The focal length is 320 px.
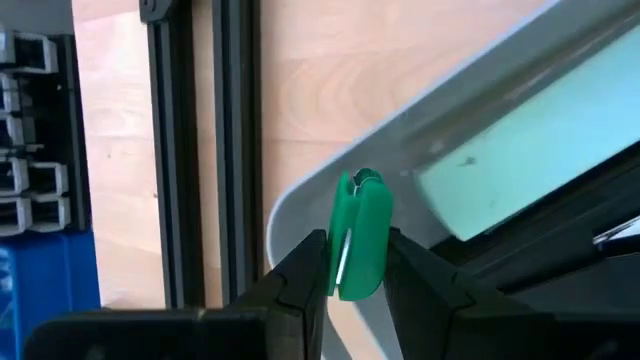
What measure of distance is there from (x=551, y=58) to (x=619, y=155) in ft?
0.12

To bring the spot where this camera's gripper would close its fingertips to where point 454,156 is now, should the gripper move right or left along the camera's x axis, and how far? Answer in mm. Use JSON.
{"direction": "right", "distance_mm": 32}

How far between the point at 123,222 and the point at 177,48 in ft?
0.51

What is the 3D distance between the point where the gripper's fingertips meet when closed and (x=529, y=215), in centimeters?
6.4

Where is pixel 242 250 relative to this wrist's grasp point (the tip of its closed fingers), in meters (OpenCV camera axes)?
(-0.058, 0.021, 0.084)

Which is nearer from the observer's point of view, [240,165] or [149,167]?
[240,165]

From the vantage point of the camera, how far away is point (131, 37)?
0.756 feet

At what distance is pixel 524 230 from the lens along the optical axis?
115mm

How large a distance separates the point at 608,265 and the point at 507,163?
5.6 cm

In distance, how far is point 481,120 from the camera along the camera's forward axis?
0.363 feet

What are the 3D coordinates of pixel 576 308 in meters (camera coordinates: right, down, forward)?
(0.093, 0.046, 0.117)

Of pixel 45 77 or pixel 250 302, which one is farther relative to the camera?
pixel 45 77

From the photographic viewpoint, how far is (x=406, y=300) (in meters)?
0.08

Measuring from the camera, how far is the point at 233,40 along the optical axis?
0.18 metres

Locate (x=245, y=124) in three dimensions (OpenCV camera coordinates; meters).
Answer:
(-0.044, -0.034, 0.185)

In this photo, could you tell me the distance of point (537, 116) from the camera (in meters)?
0.10

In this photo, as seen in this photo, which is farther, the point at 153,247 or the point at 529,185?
the point at 153,247

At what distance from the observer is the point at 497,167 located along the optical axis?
0.327 ft

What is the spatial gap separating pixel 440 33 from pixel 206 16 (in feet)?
0.46

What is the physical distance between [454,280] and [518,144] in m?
0.05

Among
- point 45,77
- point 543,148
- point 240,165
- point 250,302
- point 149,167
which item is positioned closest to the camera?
point 250,302

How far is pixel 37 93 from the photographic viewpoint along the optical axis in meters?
0.93

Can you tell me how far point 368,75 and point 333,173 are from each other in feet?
0.25

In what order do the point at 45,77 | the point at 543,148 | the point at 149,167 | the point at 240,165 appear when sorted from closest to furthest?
the point at 543,148 < the point at 240,165 < the point at 149,167 < the point at 45,77

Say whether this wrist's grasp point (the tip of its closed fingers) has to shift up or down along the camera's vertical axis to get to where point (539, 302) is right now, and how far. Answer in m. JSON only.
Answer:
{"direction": "down", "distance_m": 0.026}

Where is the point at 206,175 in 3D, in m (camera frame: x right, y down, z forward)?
(-0.080, -0.005, 0.222)

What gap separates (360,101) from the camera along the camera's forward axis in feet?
0.56
